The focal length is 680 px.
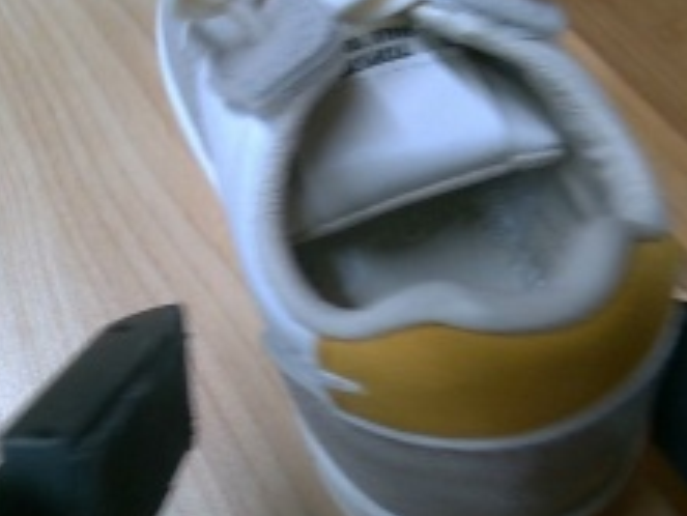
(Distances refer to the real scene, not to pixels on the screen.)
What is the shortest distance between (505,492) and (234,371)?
0.227ft

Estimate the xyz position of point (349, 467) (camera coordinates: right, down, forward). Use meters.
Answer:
(0.001, 0.033, 0.105)

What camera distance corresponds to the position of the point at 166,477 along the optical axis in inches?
3.21

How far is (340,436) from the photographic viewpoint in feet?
0.29

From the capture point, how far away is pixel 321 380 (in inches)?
2.94

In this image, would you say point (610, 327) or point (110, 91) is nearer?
point (610, 327)

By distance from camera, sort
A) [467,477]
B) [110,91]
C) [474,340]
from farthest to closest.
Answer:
[110,91] > [467,477] > [474,340]

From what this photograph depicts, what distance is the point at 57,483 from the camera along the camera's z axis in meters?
0.06

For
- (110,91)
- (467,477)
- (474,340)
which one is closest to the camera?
(474,340)

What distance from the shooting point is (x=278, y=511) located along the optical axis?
0.12 meters

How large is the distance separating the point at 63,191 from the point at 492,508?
0.12 m

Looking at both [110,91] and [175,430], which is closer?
[175,430]

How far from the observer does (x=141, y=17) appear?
19.6cm

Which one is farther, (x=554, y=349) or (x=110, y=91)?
(x=110, y=91)

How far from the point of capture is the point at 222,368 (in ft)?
0.46

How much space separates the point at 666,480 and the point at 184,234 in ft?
0.37

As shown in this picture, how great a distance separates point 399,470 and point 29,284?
0.10 m

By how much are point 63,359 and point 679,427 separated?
0.12 meters

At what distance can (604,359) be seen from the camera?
0.07 m

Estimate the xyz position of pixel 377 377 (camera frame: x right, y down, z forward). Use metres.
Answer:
(0.004, 0.013, 0.072)

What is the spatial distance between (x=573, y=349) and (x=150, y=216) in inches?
4.53

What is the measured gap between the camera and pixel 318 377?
7.5 centimetres

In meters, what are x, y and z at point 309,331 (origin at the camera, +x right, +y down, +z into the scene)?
(-0.004, 0.008, 0.074)
